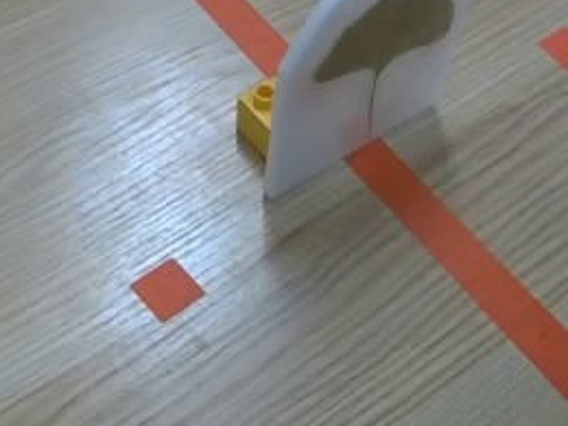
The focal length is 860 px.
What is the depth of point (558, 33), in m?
0.394
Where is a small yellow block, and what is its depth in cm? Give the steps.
Position in the image: (256, 101)
Edges: (251, 146), (258, 83)
Apparent span = sqrt((258 - 251)^2 + (146 - 83)^2) = 63 px
True span: about 2.6 cm
Distance = focal length * true span / apparent span = 860 * 2.6 / 63 = 35.5 cm
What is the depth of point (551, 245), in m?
0.333
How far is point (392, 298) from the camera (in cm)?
31.8
